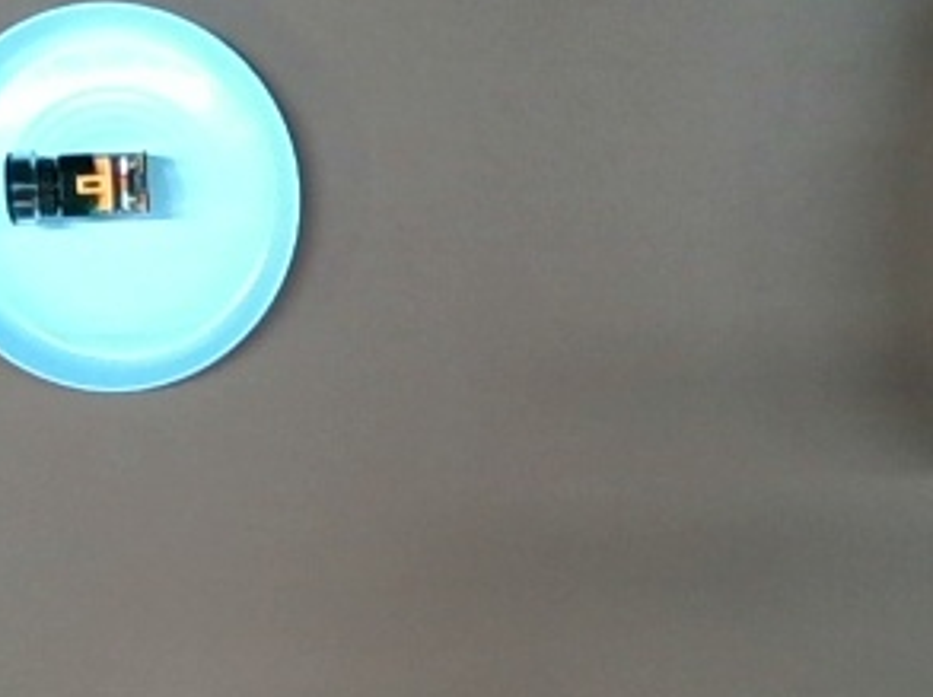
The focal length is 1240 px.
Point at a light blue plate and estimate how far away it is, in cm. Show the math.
Pixel: (116, 307)
Edges: (109, 4), (109, 389)
Apparent size = 389 - 4 = 385 px
Real size ~ 18.5 cm
Depth = focal length * real size / apparent size = 1240 * 18.5 / 385 = 59.6 cm
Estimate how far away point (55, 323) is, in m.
0.621
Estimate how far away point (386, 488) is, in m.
0.633
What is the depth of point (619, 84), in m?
0.590
